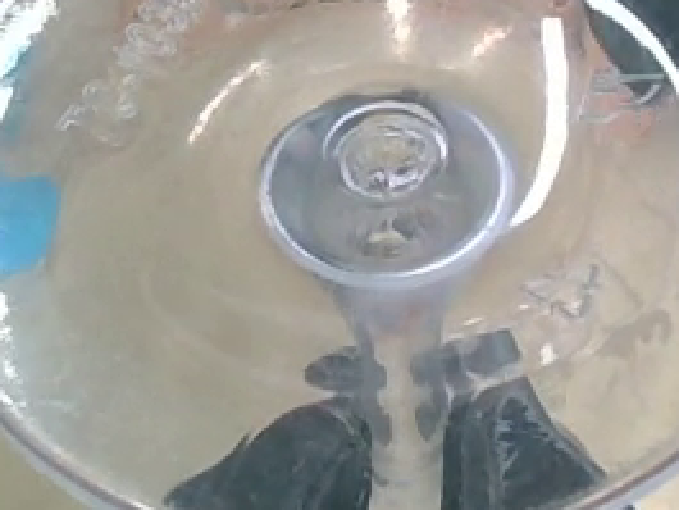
Depth reading at the spot at pixel (470, 352)? I need it in centimeters. Just the number.
7.6
Camera distance of the spot at pixel (375, 49)? I need it in centimeters. Just the number.
9.6
Quick check: how far is the spot at pixel (375, 49) from the spot at pixel (470, 352)? I need it in centimeters. Just the number.
3.2
